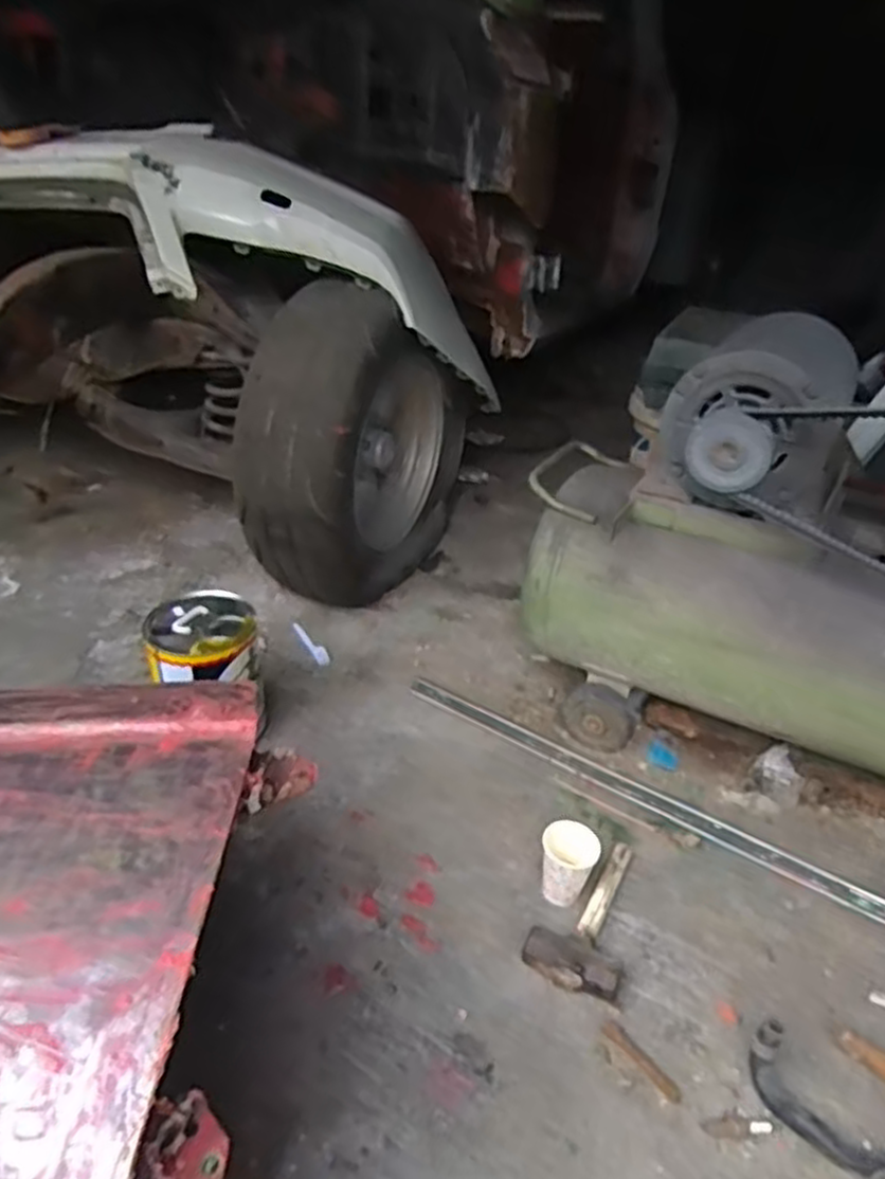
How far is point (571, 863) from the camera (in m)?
0.996
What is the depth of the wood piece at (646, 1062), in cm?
86.6
